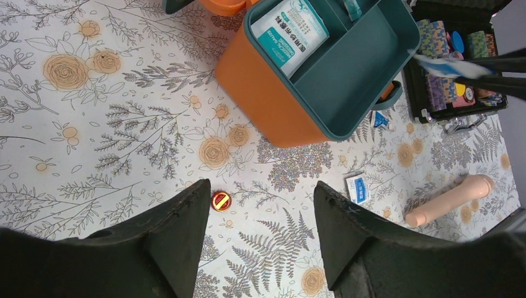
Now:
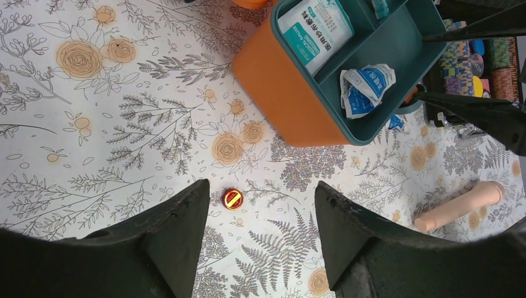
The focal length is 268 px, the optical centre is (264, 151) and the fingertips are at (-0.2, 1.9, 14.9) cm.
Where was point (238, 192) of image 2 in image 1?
[226, 194]
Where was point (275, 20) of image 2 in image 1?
[248, 25]
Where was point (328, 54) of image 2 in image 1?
[303, 56]
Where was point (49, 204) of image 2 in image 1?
[38, 212]
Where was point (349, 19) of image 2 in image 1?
[323, 22]
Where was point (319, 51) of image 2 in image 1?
[294, 53]
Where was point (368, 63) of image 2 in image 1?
[344, 62]
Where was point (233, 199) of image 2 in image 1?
[221, 201]
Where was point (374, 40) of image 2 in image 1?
[349, 41]
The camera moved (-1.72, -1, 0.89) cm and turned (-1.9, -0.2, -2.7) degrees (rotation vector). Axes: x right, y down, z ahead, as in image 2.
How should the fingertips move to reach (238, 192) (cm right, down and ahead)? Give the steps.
Match in image 1: (226, 194)
Lens distortion: small
Without the rotation = (226, 194) rotated by (1.9, 0.2, 2.7) degrees = (225, 183)
Parallax in x = 225 − 238 = -13 px
Pixels from centre = 225 − 264 = -39 px
Depth = (focal length × move right − pixels from centre × move ahead) ÷ parallax = (268 × (-1.72) − (-39) × 0.89) ÷ (-13) = (-460.96 − (-34.71)) ÷ (-13) = -426.25 ÷ (-13) = 32.8 cm
Right of the camera = (x − centre x) × depth ÷ focal length = (238 − 264) × 32.8 ÷ 268 = -3.2 cm
Down from the camera = (y − centre y) × depth ÷ focal length = (192 − 151) × 32.8 ÷ 268 = 5.0 cm
From the fingertips = (right, down, depth) − fingertips = (-3.2, 5.0, 32.8) − (-0.2, 1.9, 14.9) = (-3.0, 3.1, 17.9) cm
Between the fingers? no
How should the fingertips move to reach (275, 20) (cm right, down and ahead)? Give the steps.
Match in image 1: (248, 25)
Lens distortion: small
Without the rotation = (248, 25) rotated by (1.9, 0.2, 2.7) degrees = (255, 13)
Parallax in x = 255 − 275 = -20 px
Pixels from centre = 255 − 264 = -9 px
Depth = (focal length × move right − pixels from centre × move ahead) ÷ parallax = (268 × (-1.72) − (-9) × 0.89) ÷ (-20) = (-460.96 − (-8.01)) ÷ (-20) = -452.95 ÷ (-20) = 22.6 cm
Right of the camera ≈ 1.0 cm
Down from the camera ≈ -11.2 cm
From the fingertips = (right, down, depth) − fingertips = (1.0, -11.2, 22.6) − (-0.2, 1.9, 14.9) = (1.2, -13.1, 7.7) cm
Between the fingers? no
